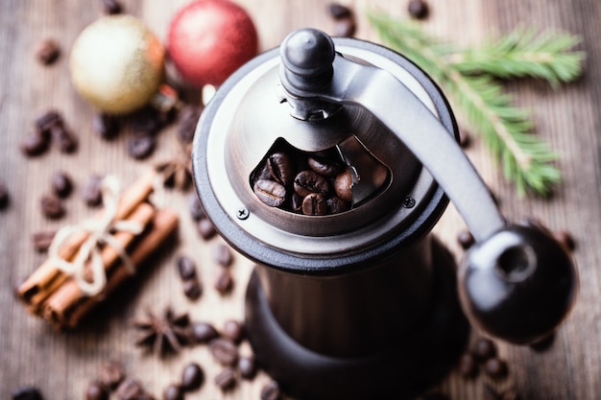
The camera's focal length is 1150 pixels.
Prompt: Give your best guess for how wide the white string tied around cinnamon sticks at [94, 241] is.
A. 0.008m
B. 0.033m
C. 0.017m
D. 0.064m
Response: B. 0.033m

Prompt: To pick up the bundle of cinnamon sticks at [65, 290], how wide is it across?
A. 0.027m
B. 0.059m
Response: A. 0.027m

Prompt: Where along the depth axis is the cinnamon stick at [69, 250], counting from the camera?
A. 0.842m
B. 0.468m
Response: B. 0.468m

